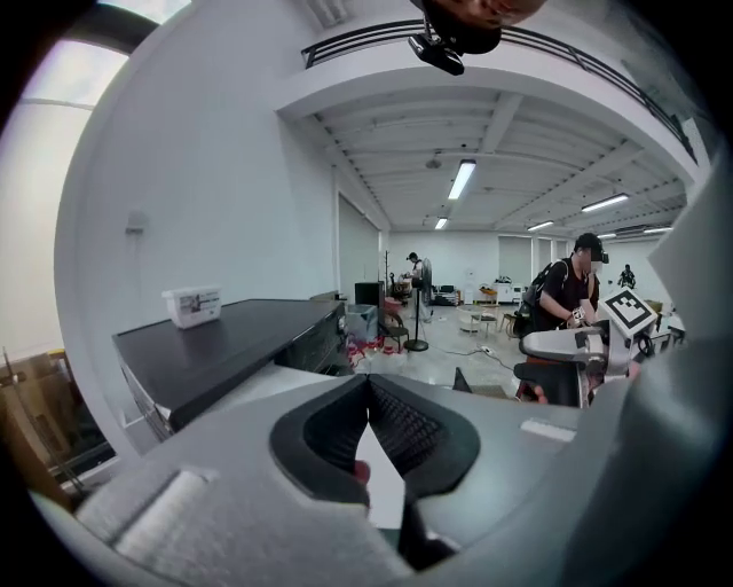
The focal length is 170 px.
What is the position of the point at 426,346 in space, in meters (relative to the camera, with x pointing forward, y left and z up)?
(2.562, -0.984, -0.868)

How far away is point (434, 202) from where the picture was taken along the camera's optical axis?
12.323 ft

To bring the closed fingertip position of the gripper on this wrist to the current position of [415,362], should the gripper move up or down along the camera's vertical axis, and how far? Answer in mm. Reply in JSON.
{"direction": "down", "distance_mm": 910}

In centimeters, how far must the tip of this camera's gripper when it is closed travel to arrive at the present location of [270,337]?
26.4

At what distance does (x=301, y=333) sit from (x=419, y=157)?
9.318 feet

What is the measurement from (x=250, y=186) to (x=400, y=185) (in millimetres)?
2898

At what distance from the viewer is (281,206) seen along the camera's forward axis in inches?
48.93

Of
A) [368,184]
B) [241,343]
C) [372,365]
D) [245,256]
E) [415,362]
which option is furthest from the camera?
[368,184]

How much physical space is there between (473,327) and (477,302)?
2571mm

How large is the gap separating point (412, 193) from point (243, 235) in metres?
3.51

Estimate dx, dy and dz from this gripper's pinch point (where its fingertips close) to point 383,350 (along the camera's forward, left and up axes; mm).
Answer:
(1109, -131, -374)

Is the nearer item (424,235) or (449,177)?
(449,177)

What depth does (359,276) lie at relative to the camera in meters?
3.64

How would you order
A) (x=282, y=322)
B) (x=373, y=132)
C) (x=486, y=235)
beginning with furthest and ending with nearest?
(x=486, y=235) → (x=373, y=132) → (x=282, y=322)

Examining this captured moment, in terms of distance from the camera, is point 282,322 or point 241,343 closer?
point 241,343

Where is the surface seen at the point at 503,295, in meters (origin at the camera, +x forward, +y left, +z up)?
(4.697, -4.494, -0.112)

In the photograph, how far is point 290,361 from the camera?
0.27 m

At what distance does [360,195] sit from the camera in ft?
10.08

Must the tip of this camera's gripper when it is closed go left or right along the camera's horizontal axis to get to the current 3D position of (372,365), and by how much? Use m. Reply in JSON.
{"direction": "right", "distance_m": 0.055}

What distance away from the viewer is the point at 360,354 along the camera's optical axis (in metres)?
1.00

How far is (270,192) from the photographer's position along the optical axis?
1.12 metres

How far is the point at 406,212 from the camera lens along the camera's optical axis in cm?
463.6

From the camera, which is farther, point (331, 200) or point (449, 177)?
point (449, 177)

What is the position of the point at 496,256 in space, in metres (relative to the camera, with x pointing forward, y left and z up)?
(4.870, -4.403, 1.184)

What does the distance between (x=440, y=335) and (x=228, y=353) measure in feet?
11.03

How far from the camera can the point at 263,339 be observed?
286 millimetres

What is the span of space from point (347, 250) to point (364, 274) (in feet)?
3.55
